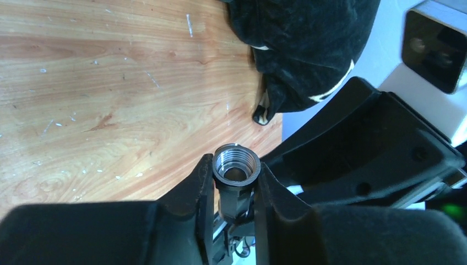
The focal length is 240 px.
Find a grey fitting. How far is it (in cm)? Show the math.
Location: (235, 160)
Edge pixels: (236, 144), (236, 219)
Size in the image = 219 − 144 = 75 px
True size ≈ 4.6 cm
Depth = focal length × true size ÷ size in the image = 240 × 4.6 ÷ 75 = 14.7 cm
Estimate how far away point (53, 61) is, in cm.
17.2
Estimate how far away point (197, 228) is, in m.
0.07
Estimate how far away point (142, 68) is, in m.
0.24
